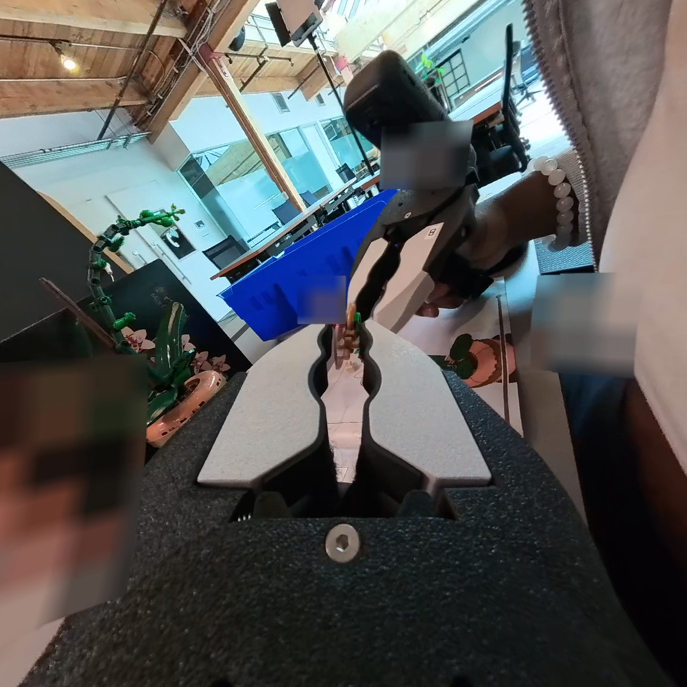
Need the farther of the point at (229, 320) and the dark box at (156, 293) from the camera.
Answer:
the point at (229, 320)
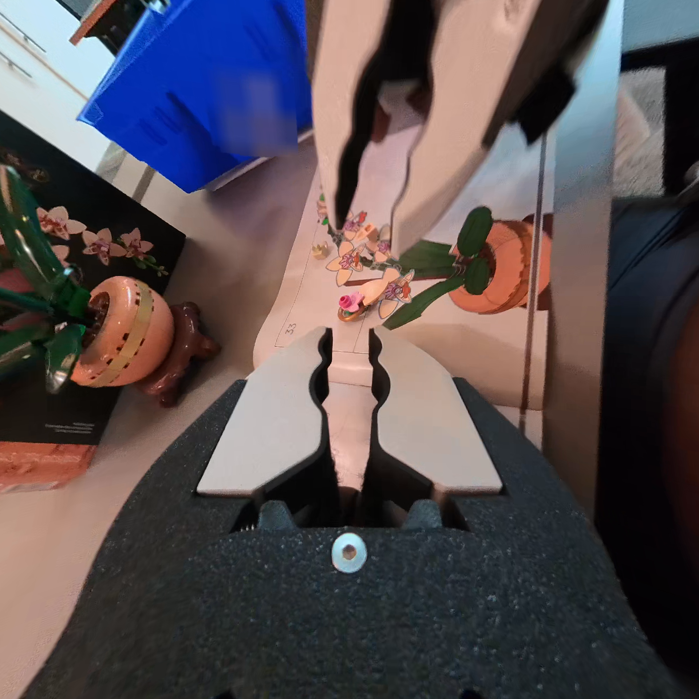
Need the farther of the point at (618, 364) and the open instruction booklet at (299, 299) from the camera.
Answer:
the open instruction booklet at (299, 299)
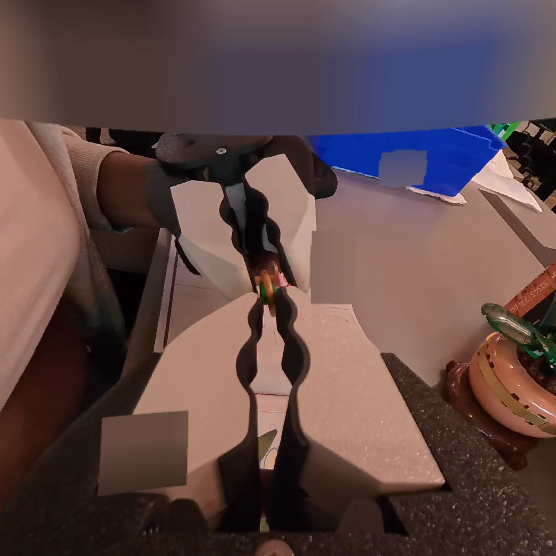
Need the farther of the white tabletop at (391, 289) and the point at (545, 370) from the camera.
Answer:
the white tabletop at (391, 289)
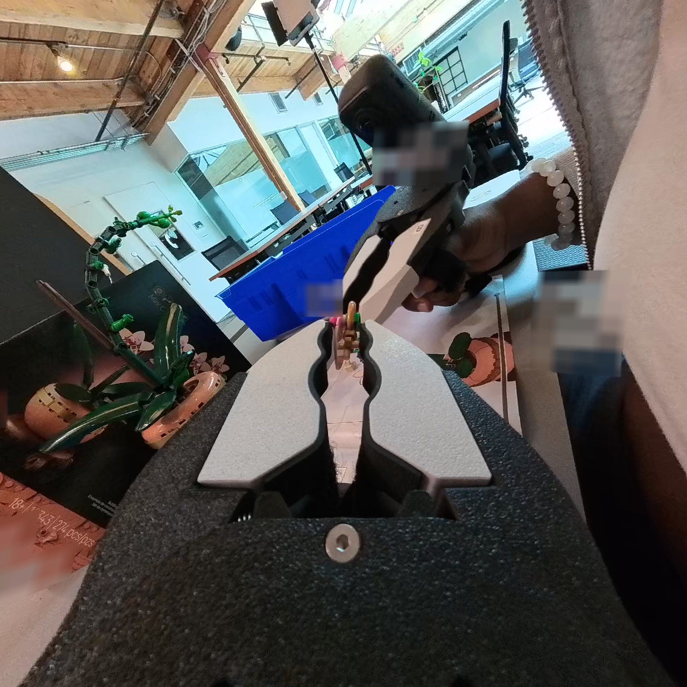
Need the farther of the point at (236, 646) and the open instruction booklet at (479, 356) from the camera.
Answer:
the open instruction booklet at (479, 356)
